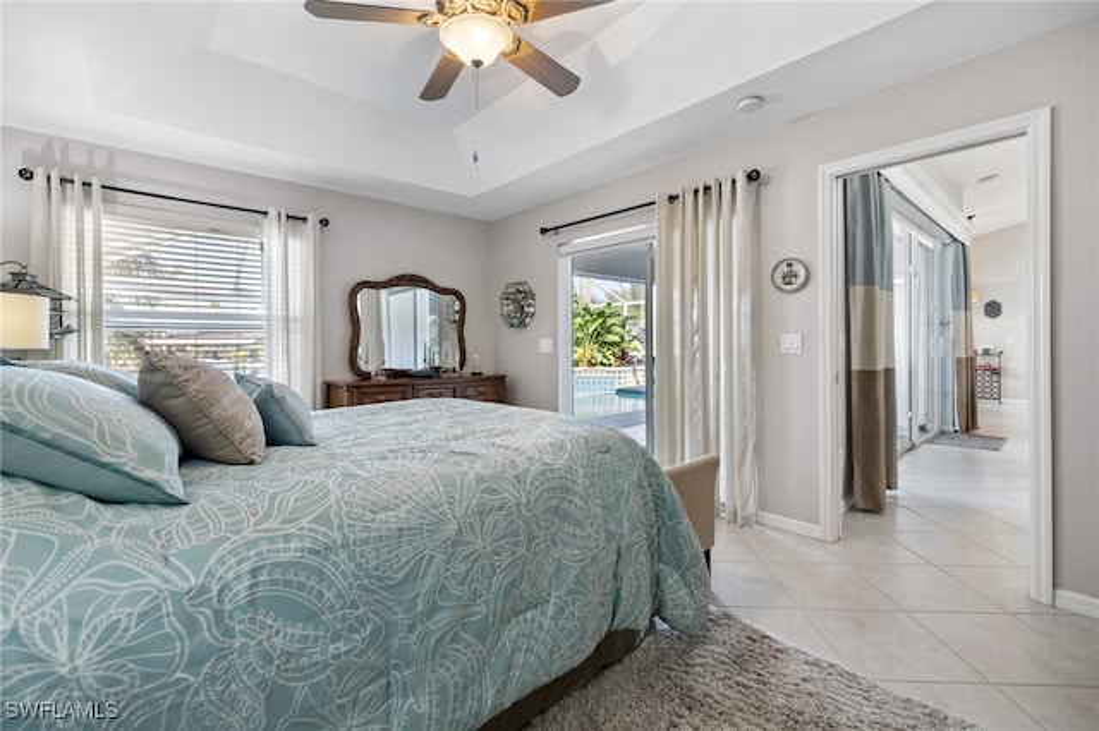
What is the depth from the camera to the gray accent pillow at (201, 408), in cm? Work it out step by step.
Edge pixels: (151, 351), (257, 464)
True size parallel to the image plane ≈ 40.7 cm
Size in pixels = √((257 - 151)² + (464 - 351)²) = 155 px
Focal length ≈ 480 px
Distance = focal length · true size / size in pixels = 480 · 40.7 / 155 = 126.0 cm
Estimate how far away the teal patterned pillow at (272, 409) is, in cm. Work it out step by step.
Edge pixels: (235, 376), (316, 444)
True size parallel to the image plane ≈ 34.5 cm
Size in pixels = √((316 - 235)² + (444 - 376)²) = 106 px
Distance = focal length · true size / size in pixels = 480 · 34.5 / 106 = 156.2 cm
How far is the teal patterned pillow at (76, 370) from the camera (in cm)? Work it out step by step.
Edge pixels: (10, 362), (137, 397)
True size parallel to the image plane ≈ 38.2 cm
Size in pixels = √((137 - 10)² + (397 - 362)²) = 132 px
Distance = focal length · true size / size in pixels = 480 · 38.2 / 132 = 138.9 cm
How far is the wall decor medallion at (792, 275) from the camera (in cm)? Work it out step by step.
Edge pixels: (769, 275), (809, 275)
True size parallel to the image plane ≈ 24.2 cm
Size in pixels = 809 - 769 = 40 px
Distance = focal length · true size / size in pixels = 480 · 24.2 / 40 = 290.4 cm
